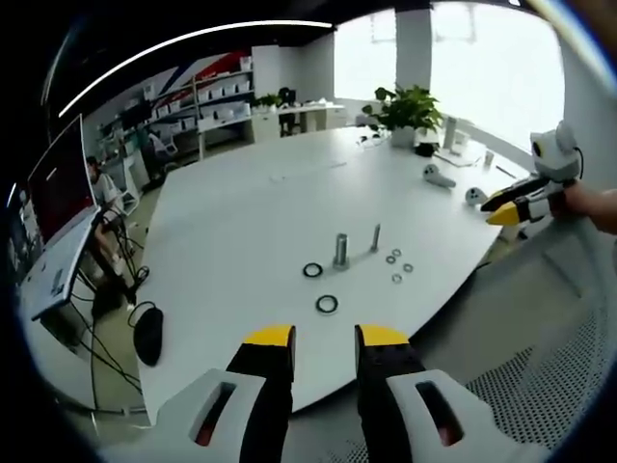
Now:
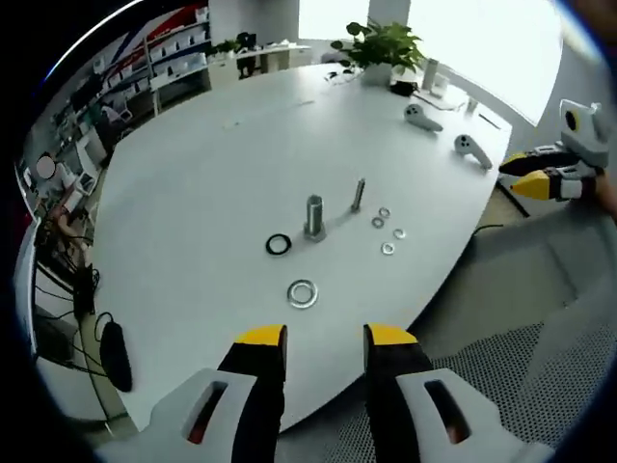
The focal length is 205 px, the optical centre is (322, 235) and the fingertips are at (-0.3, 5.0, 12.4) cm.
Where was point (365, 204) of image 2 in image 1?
[382, 246]
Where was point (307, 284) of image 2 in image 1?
[332, 299]
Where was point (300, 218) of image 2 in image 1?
[330, 253]
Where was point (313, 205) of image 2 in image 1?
[341, 240]
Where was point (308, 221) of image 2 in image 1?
[336, 254]
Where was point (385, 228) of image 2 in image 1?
[396, 263]
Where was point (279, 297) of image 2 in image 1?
[309, 306]
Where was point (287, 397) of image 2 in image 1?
[294, 397]
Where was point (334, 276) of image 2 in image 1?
[354, 295]
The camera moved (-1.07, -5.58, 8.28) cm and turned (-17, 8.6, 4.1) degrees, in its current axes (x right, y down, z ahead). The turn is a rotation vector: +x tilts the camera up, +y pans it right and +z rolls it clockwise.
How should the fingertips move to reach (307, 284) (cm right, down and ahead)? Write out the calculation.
Match in image 1: (332, 299)
Lens distortion: small
Without the rotation = (332, 299) rotated by (17, -8.6, -4.1) degrees = (303, 236)
Disparity in y = 236 - 284 = -48 px
Pixels from centre = 236 - 235 = 1 px
Depth = (focal length · move down - pixels from centre · move ahead) / disparity = (205 · (-5.58) - 1 · 8.28) / (-48) = (-1143.9 - 8.28) / (-48) = -1152.18 / (-48) = 24.0 cm
Right of the camera ≈ -1.7 cm
Down from the camera ≈ 6.0 cm
From the fingertips = (right, down, depth) - fingertips = (-1.7, 6.0, 24.0) - (-0.3, 5.0, 12.4) = (-1.4, 1.0, 11.6) cm
Between the fingers? no
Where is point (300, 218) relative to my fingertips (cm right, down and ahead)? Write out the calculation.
Match in image 1: (330, 253)
Lens distortion: small
Without the rotation = (330, 253) rotated by (17, -8.6, -4.1) degrees = (298, 192)
Disparity in y = 192 - 218 = -26 px
Pixels from centre = 192 - 235 = -43 px
Depth = (focal length · move down - pixels from centre · move ahead) / disparity = (205 · (-5.58) - (-43) · 8.28) / (-26) = (-1143.9 - (-356.04)) / (-26) = -787.86 / (-26) = 30.3 cm
Right of the camera = (x - centre x) · depth / focal length = (300 - 322) · 30.3 / 205 = -3.3 cm
Down from the camera = (y - centre y) · depth / focal length = (218 - 235) · 30.3 / 205 = -2.5 cm
From the fingertips = (right, down, depth) - fingertips = (-3.3, -2.5, 30.3) - (-0.3, 5.0, 12.4) = (-3.0, -7.5, 17.9) cm
Between the fingers? no
